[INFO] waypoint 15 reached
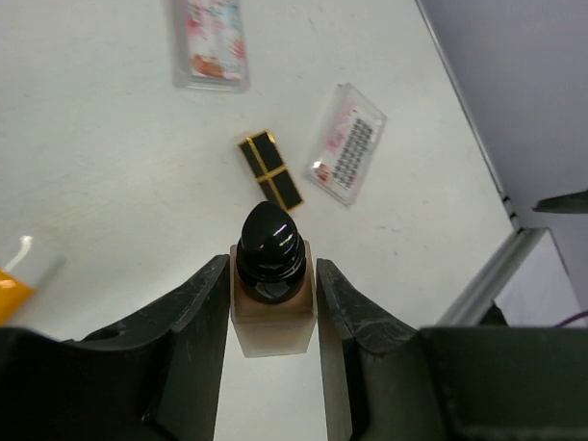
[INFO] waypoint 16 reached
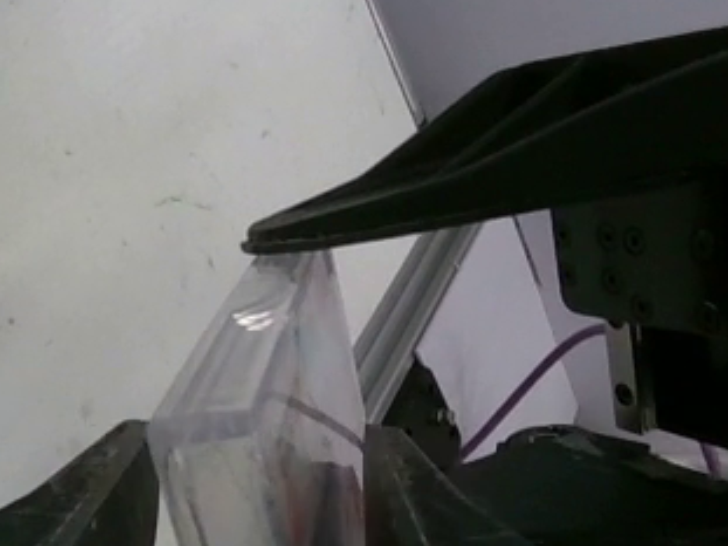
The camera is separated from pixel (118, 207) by 37.5 cm.
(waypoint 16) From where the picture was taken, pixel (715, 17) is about 57.7 cm away.
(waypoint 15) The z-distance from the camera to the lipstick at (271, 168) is 32.9 cm.
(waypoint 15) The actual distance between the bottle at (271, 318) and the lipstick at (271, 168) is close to 21.0 cm.
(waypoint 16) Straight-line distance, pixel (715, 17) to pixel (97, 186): 39.8 cm.
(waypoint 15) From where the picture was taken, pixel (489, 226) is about 53.2 cm away.
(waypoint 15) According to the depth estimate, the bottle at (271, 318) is 13.6 cm from the camera.
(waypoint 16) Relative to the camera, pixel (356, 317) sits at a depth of 52.6 cm.
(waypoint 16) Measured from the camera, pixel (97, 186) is 36.6 cm away.
